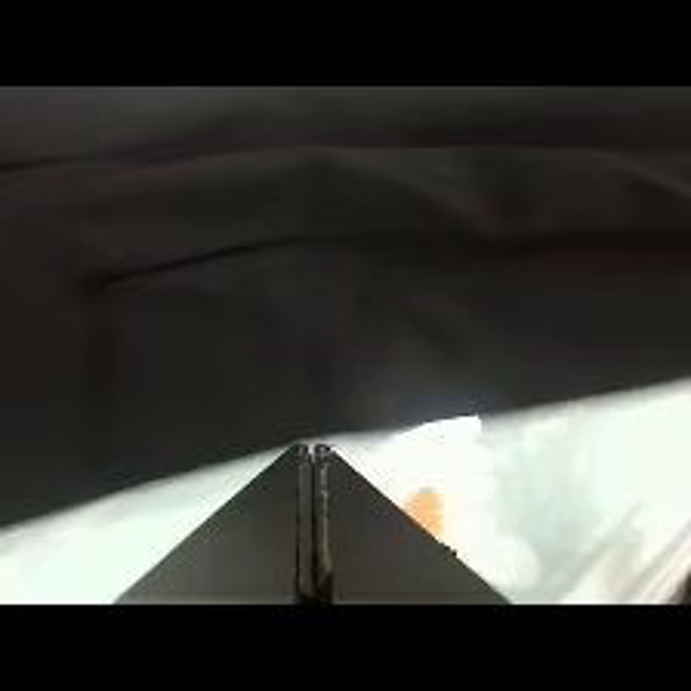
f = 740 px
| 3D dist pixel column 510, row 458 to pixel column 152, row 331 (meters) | 0.248 |
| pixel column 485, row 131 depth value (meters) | 0.409 |
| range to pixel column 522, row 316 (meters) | 0.442 |
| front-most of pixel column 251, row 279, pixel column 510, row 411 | pixel column 251, row 279 |
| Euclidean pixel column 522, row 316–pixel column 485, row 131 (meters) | 0.110 |
